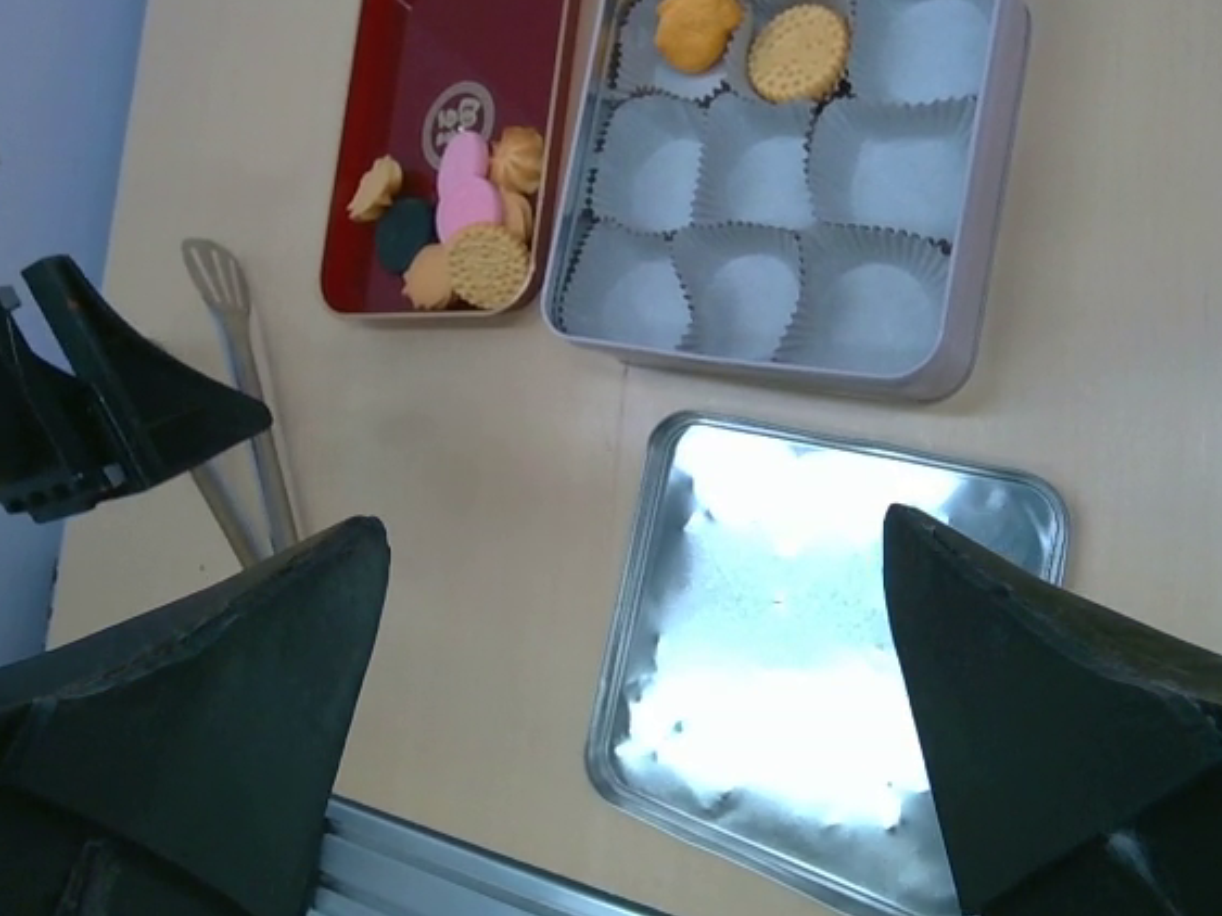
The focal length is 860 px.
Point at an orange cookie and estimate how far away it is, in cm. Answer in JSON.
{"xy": [491, 265], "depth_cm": 45.0}
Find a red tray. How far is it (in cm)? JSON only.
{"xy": [467, 16], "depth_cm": 52.1}
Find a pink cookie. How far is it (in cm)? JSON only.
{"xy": [472, 200], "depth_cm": 45.9}
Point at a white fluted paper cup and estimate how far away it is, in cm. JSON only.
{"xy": [886, 166], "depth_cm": 37.0}
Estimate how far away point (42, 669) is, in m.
0.083
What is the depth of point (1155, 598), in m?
0.310
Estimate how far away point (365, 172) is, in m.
0.541
